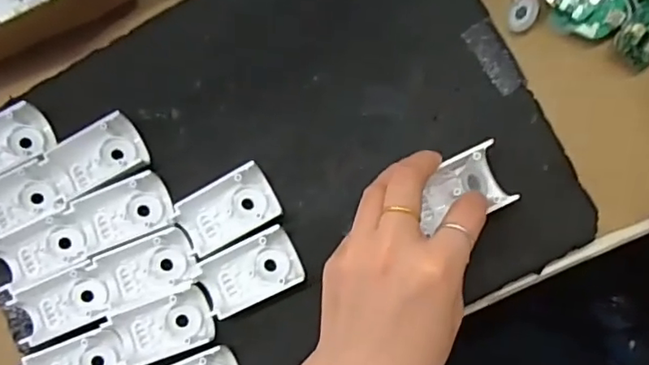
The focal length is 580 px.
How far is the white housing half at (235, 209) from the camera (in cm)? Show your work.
Endpoints: (186, 234), (270, 185)
Physical size ≈ 5.7 cm
Apparent size = √((270 − 186)² + (234 − 185)²) = 97 px
Depth = focal length × physical size ÷ apparent size = 580 × 5.7 ÷ 97 = 34.1 cm
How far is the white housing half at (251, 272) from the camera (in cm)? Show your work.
Endpoints: (206, 293), (296, 251)
Physical size ≈ 5.7 cm
Apparent size = √((296 − 206)² + (293 − 251)²) = 99 px
Depth = focal length × physical size ÷ apparent size = 580 × 5.7 ÷ 99 = 33.4 cm
